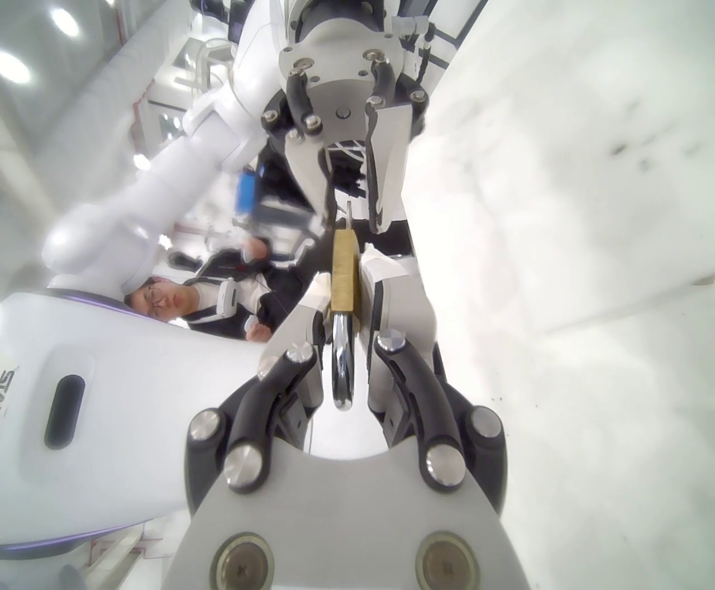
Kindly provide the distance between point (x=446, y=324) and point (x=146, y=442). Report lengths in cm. 36.3 cm
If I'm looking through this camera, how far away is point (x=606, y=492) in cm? 16.7 cm
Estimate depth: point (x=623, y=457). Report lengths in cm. 16.2 cm
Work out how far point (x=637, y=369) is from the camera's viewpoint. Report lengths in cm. 16.4 cm
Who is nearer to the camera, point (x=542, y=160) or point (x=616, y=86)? point (x=616, y=86)
